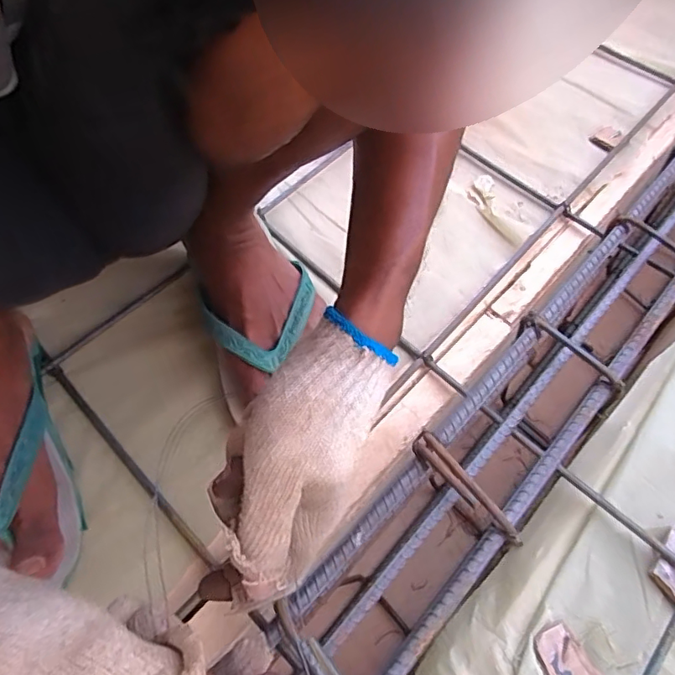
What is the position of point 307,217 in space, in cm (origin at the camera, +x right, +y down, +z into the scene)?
(-3.2, -13.2, 57.8)

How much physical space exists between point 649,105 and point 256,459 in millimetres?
660

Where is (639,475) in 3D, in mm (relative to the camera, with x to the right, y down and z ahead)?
(254, 115, 437)

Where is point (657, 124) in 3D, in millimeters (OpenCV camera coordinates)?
(397, -264, 619)

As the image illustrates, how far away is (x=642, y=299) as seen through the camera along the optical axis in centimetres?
74.9

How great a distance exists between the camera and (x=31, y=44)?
22.9 centimetres

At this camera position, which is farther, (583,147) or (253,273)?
(583,147)

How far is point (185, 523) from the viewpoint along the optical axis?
0.432 meters

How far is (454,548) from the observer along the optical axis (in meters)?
0.633

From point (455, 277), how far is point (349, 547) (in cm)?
27.4

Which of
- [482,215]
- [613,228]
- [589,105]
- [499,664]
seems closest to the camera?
[499,664]

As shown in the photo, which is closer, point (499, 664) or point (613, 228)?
point (499, 664)

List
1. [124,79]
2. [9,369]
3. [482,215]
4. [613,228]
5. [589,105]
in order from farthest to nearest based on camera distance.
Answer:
[589,105] > [482,215] > [613,228] > [9,369] > [124,79]

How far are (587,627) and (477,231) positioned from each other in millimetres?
363

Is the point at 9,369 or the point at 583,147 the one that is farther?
the point at 583,147

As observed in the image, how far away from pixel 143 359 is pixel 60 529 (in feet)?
0.510

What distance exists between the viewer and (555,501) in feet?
1.438

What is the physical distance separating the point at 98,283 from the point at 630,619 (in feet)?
1.799

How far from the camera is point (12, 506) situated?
16.09 inches

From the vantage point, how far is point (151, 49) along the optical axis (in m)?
0.192

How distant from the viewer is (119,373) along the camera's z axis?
0.505 meters

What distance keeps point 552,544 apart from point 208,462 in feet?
0.941

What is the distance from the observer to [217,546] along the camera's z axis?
0.423 meters
